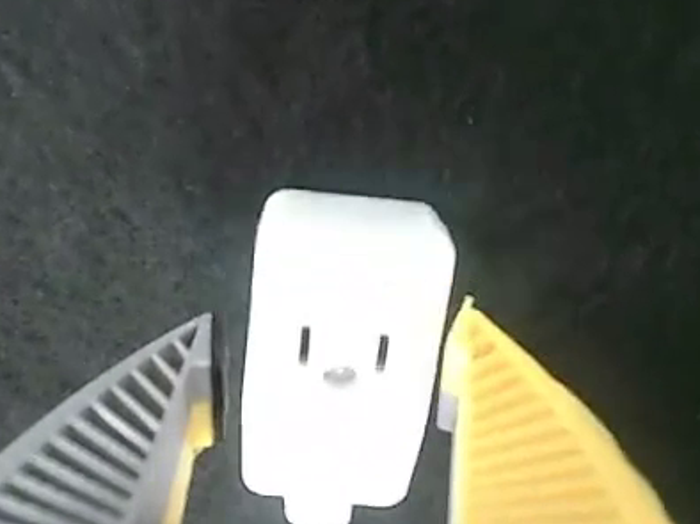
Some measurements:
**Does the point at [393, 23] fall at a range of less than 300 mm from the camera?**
yes

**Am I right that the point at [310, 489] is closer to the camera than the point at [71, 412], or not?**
no

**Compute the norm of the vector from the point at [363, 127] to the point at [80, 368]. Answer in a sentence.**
The direct distance between the point at [363, 127] and the point at [80, 368] works out to 70 mm.

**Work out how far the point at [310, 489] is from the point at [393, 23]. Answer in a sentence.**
The distance from the point at [310, 489] to the point at [393, 23] is 77 mm.

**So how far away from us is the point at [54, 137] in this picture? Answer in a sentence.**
The image puts the point at [54, 137] at a depth of 138 mm.

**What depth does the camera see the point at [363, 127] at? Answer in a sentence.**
The camera depth at the point at [363, 127] is 139 mm.

